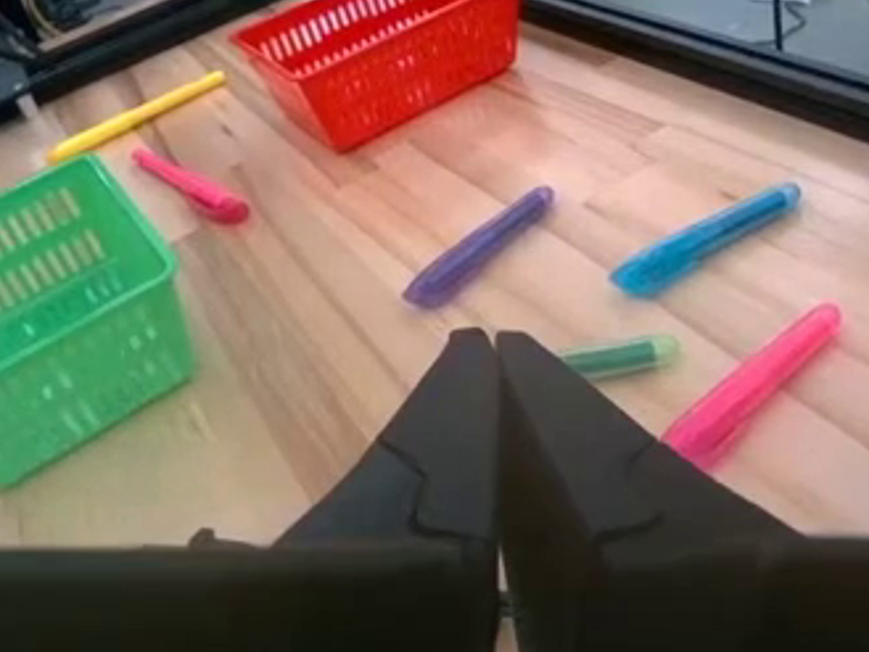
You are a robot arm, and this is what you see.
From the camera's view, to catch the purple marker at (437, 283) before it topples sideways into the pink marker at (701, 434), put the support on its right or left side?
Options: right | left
right
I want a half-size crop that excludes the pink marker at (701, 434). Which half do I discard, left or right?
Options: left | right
right
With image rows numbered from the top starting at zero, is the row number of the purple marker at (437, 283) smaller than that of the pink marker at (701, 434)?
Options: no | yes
yes
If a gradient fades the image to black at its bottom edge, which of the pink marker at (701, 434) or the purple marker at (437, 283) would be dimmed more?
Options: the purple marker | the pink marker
the pink marker
